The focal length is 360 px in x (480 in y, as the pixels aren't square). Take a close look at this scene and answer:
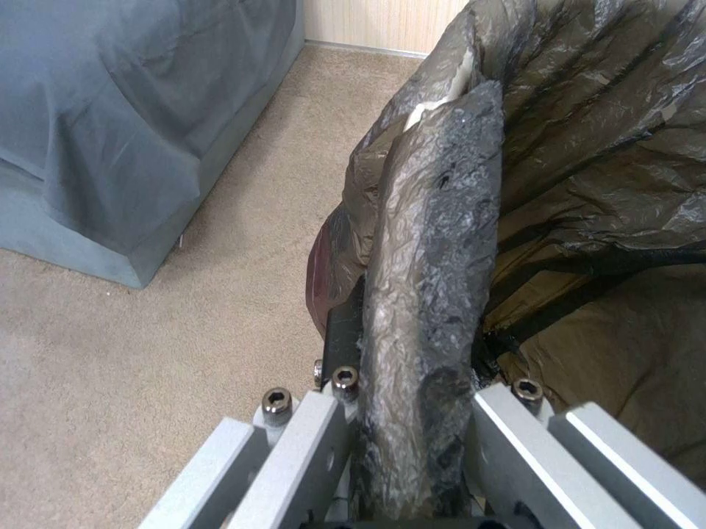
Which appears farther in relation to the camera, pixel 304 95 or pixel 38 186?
pixel 304 95

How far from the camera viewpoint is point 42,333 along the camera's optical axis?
23.46 inches

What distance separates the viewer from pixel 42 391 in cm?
54.2

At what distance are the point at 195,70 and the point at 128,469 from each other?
46.2 cm

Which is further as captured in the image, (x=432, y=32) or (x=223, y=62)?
(x=432, y=32)

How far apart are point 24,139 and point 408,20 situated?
91.8 cm

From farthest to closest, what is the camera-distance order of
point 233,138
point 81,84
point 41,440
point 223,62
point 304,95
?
point 304,95 → point 233,138 → point 223,62 → point 41,440 → point 81,84

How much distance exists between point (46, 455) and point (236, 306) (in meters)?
0.297

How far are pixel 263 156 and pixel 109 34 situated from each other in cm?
39.4

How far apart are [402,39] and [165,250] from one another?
0.799 m

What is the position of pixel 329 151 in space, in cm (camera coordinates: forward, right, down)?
(83.9, -5.1, -20.4)

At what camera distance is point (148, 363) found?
565mm

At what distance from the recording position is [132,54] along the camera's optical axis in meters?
0.472

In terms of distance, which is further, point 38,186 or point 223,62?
point 223,62

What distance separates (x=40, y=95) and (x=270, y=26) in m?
0.492

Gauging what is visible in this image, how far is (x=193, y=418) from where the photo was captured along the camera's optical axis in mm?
517

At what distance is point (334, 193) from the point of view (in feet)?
2.493

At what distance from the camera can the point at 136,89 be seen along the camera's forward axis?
0.476m

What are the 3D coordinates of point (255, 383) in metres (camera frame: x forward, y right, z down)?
(0.544, -0.146, 0.132)

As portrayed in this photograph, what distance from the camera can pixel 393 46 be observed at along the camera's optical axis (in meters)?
1.078

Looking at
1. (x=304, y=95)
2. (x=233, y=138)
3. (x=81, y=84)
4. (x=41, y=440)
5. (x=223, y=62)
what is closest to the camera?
(x=81, y=84)

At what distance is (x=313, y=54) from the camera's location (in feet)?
3.556

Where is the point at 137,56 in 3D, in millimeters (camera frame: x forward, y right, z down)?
(478, -289, -214)
